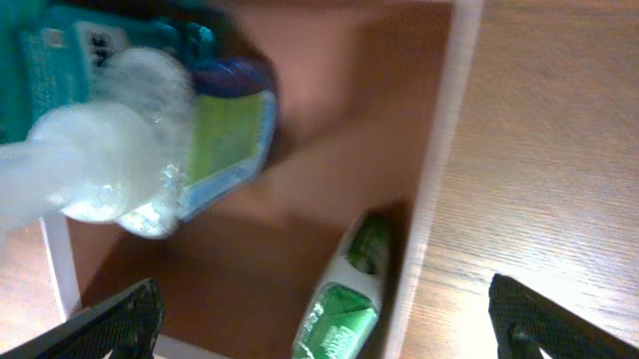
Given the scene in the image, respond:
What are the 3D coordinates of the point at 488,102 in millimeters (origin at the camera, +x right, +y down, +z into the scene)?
(97, -43, 182)

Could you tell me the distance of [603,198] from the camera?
7.03 inches

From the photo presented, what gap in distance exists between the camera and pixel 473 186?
0.645ft

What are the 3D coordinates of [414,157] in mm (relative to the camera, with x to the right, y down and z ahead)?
(60, -13, 199)

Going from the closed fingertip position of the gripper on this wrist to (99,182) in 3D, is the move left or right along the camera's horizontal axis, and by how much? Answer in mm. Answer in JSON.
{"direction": "left", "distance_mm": 72}

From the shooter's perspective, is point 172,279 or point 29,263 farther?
point 29,263

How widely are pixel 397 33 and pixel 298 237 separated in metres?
0.151

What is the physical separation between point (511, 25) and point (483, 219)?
0.111 metres

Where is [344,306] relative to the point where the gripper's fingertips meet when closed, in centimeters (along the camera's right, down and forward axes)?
(1.2, 2.1, 4.6)

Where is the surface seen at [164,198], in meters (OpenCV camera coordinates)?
(-0.063, 0.009, 0.133)

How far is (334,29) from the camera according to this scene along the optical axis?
0.192 meters

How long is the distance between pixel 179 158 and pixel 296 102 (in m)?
0.102

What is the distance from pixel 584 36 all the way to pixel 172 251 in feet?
1.015

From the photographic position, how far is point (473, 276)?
21.2 cm

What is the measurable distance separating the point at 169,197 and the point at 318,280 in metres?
0.144

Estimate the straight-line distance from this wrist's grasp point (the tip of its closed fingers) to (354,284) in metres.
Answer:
0.052

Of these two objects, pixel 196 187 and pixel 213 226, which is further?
pixel 213 226

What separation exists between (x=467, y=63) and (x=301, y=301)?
19.1 centimetres

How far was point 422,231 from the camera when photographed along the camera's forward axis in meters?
0.214

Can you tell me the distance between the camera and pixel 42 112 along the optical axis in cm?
11.6

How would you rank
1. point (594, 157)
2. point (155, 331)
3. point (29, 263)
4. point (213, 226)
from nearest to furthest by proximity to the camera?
1. point (155, 331)
2. point (594, 157)
3. point (213, 226)
4. point (29, 263)

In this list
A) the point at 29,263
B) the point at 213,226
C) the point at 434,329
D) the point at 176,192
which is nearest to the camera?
the point at 176,192

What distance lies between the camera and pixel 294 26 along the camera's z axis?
7.80 inches

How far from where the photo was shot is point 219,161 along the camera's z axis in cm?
15.6

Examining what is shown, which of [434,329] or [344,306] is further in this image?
[434,329]

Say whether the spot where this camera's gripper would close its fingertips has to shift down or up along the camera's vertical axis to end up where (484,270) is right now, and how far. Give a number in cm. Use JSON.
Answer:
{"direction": "down", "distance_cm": 2.5}

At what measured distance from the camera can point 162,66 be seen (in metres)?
0.121
